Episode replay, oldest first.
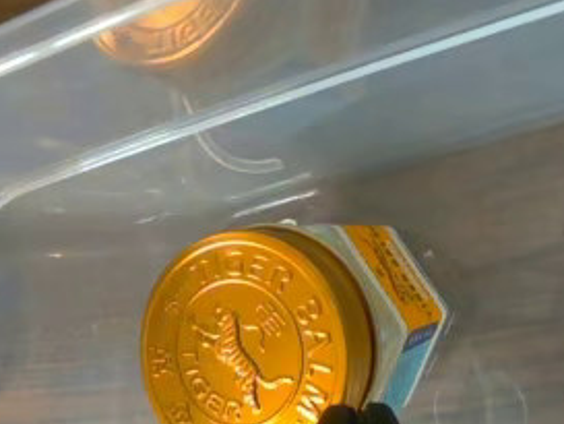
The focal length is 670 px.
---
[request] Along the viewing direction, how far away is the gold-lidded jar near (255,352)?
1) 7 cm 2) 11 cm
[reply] 2)
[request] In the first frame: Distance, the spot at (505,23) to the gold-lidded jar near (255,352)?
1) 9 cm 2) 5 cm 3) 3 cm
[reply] 1)
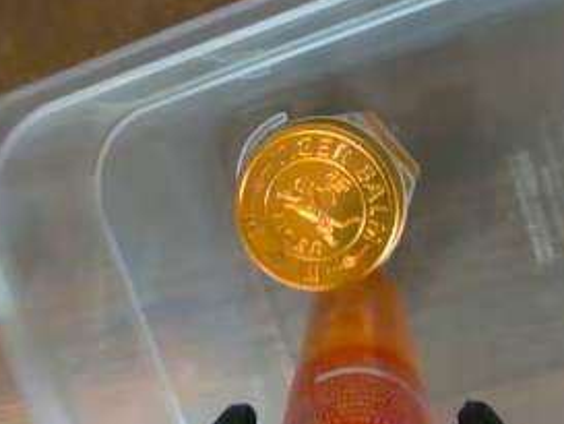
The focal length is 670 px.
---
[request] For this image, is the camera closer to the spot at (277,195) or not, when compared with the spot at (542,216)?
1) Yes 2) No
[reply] 1)
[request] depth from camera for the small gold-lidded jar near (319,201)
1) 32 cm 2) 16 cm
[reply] 2)
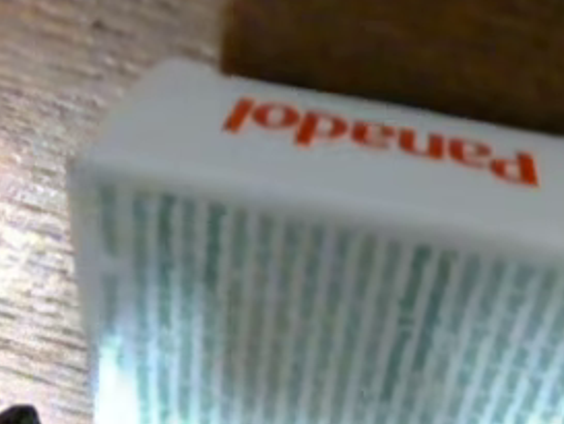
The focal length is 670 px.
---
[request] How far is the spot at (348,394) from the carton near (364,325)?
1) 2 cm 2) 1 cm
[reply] 2)
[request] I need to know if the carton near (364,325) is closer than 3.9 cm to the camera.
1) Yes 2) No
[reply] 2)
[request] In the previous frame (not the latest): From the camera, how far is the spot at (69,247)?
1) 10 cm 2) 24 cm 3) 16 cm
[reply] 2)
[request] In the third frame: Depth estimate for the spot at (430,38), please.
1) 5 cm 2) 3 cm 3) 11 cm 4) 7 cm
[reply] 4)
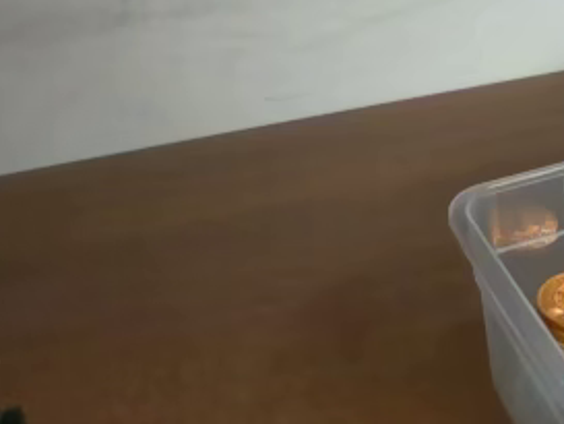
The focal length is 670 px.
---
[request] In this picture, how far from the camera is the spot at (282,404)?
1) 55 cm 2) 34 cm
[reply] 2)
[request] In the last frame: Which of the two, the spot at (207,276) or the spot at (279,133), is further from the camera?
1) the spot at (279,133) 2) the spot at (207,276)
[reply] 1)
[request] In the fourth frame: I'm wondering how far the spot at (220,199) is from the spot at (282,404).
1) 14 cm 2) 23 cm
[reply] 2)
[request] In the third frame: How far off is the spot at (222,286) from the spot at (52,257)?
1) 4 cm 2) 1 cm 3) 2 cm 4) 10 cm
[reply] 1)
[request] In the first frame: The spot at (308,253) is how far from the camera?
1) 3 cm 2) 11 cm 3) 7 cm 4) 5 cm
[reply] 2)
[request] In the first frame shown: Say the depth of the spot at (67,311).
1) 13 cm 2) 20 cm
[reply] 2)
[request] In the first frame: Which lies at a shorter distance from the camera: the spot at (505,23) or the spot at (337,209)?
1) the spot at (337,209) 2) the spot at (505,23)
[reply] 2)
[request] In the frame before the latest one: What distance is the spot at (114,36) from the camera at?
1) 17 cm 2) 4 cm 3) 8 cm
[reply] 3)
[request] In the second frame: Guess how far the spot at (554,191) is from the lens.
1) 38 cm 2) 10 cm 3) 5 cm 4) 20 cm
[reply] 4)
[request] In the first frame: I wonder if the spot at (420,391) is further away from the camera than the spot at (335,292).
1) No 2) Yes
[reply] 2)
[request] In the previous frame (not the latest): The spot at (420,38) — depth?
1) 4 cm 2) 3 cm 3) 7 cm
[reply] 3)
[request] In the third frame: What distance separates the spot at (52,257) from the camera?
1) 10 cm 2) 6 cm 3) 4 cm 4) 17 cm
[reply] 1)
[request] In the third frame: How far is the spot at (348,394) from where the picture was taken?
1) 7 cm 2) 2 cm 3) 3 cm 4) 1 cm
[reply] 1)
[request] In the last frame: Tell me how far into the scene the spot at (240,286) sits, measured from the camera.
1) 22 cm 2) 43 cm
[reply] 2)
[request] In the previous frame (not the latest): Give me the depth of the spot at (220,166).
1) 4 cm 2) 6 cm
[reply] 2)
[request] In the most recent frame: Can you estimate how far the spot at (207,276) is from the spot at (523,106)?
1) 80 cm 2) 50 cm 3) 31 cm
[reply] 3)
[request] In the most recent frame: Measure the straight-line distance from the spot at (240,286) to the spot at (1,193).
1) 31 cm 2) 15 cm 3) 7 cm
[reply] 1)
